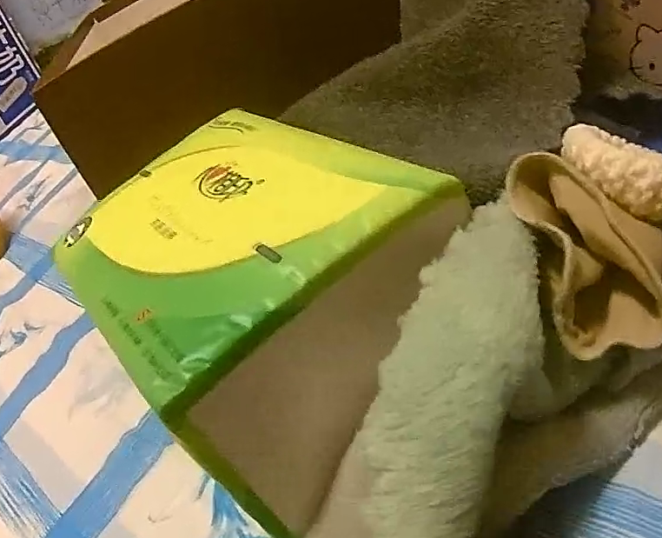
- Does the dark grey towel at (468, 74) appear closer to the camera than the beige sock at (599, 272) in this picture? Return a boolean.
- False
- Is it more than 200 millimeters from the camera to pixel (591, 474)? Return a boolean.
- False
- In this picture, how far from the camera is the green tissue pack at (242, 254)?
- Around 170 millimeters.
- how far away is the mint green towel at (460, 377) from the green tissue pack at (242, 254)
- approx 70 millimeters
